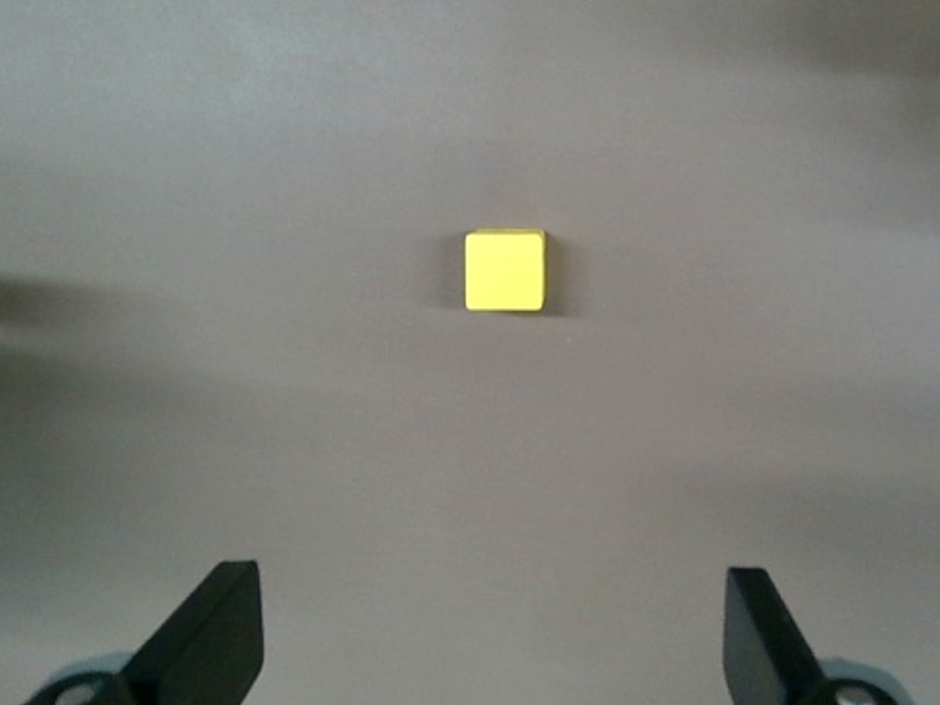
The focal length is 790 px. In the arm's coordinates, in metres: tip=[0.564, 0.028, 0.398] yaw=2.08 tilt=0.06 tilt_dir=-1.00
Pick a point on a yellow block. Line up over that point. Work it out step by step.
Yellow block: pixel (503, 256)
Spot straight below the gripper: (568, 316)
Error right in the picture ≈ -0.040 m
Error up in the picture ≈ 0.046 m
Picture right, in the arm's axes = (cos(yaw), sin(yaw)) = (cos(2.08), sin(2.08)) = (-0.487, 0.873)
Picture up, in the arm's axes = (-sin(yaw), cos(yaw)) = (-0.873, -0.487)
Move = error right · picture right + error up · picture up = -0.040 · (-0.487, 0.873) + 0.046 · (-0.873, -0.487) = (-0.021, -0.057) m
Goal = tip + move = (0.564, 0.028) + (-0.021, -0.057) = (0.543, -0.029) m
Length of the move = √((-0.021)² + (-0.057)²) = 0.061 m
Lined up already (within 0.02 m)? 0.061 ≥ 0.02, so no
